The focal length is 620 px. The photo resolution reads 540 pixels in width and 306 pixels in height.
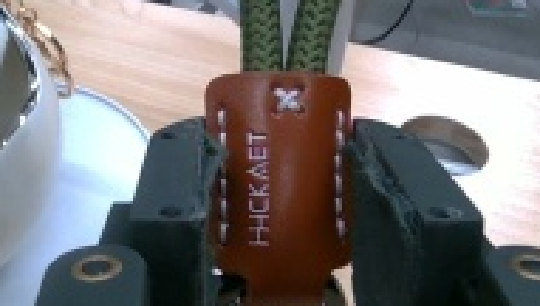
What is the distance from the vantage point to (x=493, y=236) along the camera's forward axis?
0.985 ft

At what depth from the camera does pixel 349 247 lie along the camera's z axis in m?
0.096

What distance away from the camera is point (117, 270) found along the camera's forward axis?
69mm

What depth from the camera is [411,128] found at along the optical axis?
365 mm

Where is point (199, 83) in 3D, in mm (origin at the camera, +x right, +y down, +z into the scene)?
(-43, -42, 370)

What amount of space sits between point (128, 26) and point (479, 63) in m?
1.336

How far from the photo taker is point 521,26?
5.692 ft

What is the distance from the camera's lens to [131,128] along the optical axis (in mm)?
316

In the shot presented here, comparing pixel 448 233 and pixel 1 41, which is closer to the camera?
pixel 448 233

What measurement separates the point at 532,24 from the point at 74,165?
1.722 metres

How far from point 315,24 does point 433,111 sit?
0.274 meters

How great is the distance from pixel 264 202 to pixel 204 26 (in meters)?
0.341

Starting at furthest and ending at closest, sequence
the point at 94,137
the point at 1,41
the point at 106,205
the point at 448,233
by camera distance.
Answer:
the point at 94,137 > the point at 106,205 > the point at 1,41 > the point at 448,233

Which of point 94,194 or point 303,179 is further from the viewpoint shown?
point 94,194

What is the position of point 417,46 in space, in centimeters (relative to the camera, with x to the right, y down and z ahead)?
(37.9, -27.6, 161.8)

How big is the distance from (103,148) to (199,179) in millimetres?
233

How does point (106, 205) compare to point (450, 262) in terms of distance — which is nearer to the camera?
point (450, 262)

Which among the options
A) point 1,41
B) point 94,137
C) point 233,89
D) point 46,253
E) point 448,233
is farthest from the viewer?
point 94,137

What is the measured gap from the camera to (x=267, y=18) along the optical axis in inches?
4.14

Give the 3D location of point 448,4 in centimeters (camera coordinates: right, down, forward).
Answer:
(51.1, -43.0, 180.0)

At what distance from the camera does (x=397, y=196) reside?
0.272 ft

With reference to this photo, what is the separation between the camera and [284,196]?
0.094 metres
